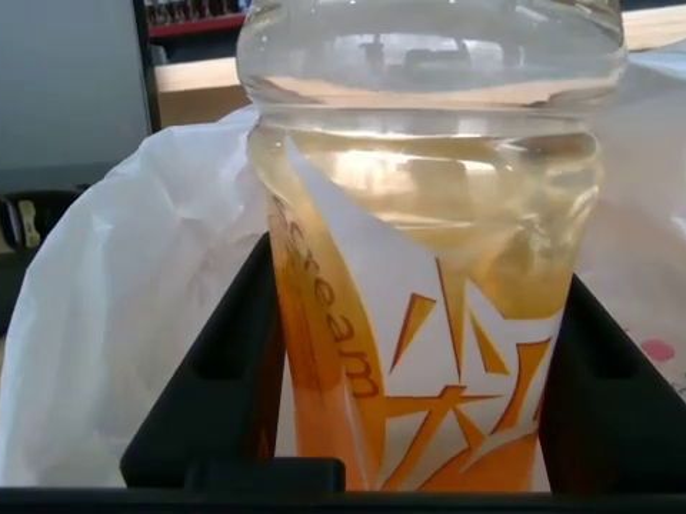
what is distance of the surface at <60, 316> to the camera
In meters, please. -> 0.11 meters
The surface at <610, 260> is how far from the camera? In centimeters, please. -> 25 centimeters
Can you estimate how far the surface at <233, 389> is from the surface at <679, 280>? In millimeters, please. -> 229 millimeters
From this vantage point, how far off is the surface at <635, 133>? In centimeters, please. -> 17 centimeters
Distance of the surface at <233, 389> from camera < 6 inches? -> yep
